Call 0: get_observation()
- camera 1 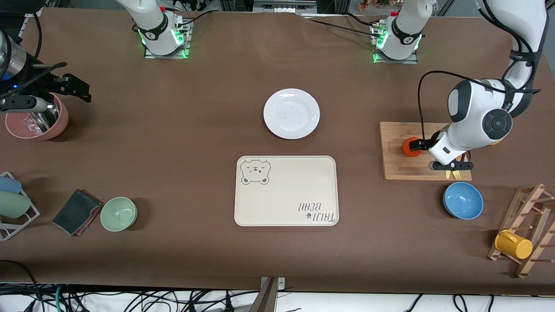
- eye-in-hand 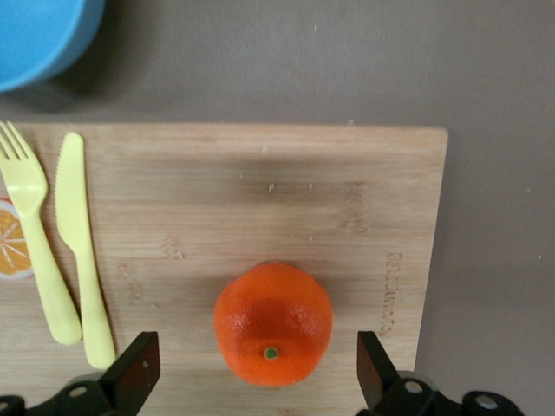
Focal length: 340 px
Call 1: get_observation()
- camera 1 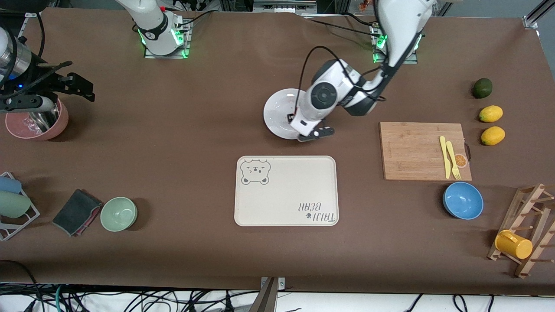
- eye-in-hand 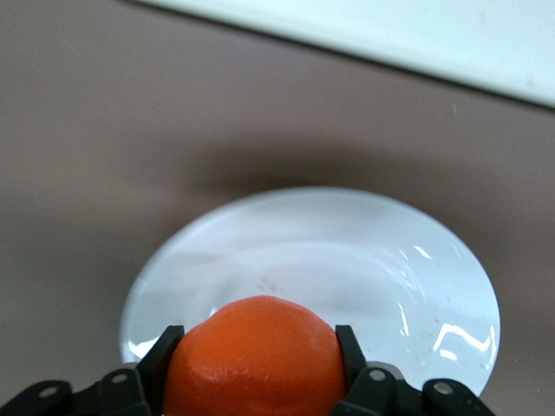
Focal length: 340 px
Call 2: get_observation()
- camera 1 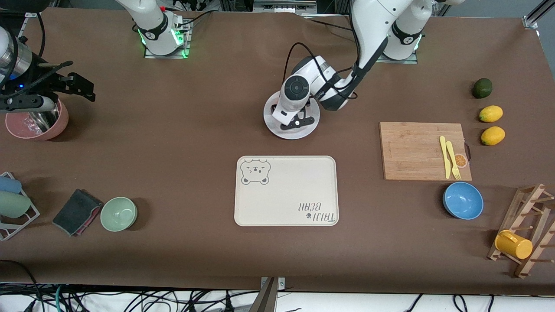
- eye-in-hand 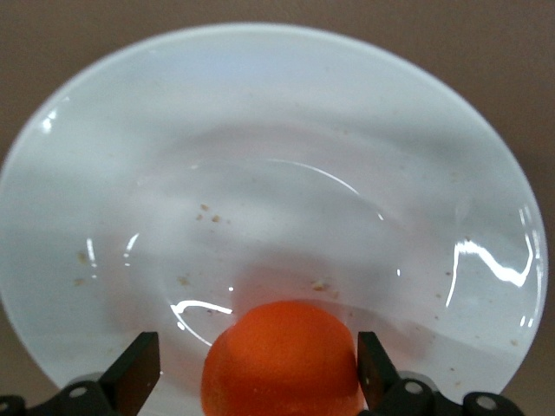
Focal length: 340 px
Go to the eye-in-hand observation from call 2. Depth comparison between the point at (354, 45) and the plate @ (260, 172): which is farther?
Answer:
the plate @ (260, 172)
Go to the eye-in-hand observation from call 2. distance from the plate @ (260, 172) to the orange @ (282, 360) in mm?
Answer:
about 78 mm
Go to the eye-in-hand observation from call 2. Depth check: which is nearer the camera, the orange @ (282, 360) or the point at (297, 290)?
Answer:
the orange @ (282, 360)
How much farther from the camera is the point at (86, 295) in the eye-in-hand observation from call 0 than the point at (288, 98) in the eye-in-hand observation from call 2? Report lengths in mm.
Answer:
114 mm
